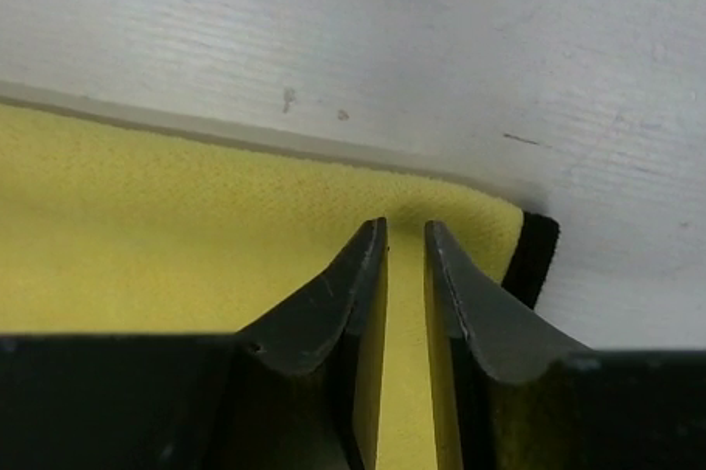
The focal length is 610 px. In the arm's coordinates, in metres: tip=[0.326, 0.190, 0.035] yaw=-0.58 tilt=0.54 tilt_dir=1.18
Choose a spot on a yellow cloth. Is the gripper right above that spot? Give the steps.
Yellow cloth: at (47, 222)
Going straight down, the gripper lands at: (412, 204)
Error right in the image ≈ -0.109 m
Error up in the image ≈ -0.010 m
Image right, in the arm's axes = (cos(yaw), sin(yaw)) = (cos(-0.58), sin(-0.58)) = (0.836, -0.548)
Image up, in the arm's axes = (-sin(yaw), cos(yaw)) = (0.548, 0.836)
Move = error right * image right + error up * image up = -0.109 * (0.836, -0.548) + (-0.010) * (0.548, 0.836) = (-0.097, 0.051) m
New position = tip + move = (0.326, 0.190) + (-0.097, 0.051) = (0.229, 0.241) m
Distance to move = sqrt((-0.097)^2 + 0.051^2) = 0.110 m
Lined up (within 0.02 m)? 0.110 >= 0.02, so no
